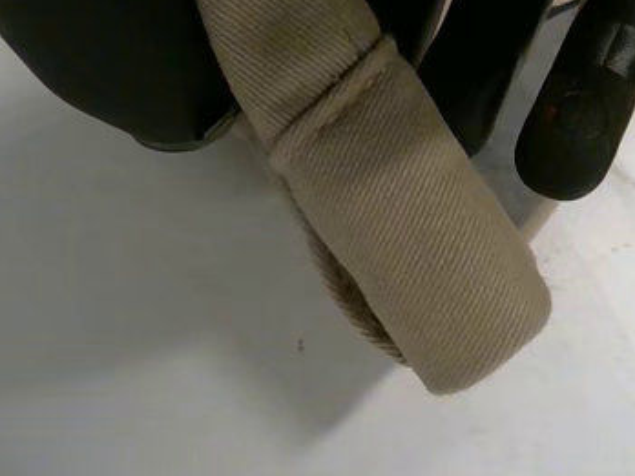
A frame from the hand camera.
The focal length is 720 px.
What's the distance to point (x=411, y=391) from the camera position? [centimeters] About 16.2 centimeters
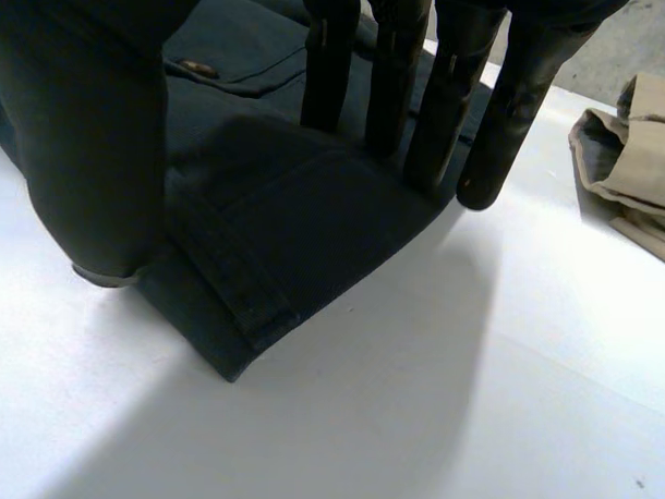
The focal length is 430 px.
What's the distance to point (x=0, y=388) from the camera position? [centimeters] About 9.1 centimeters
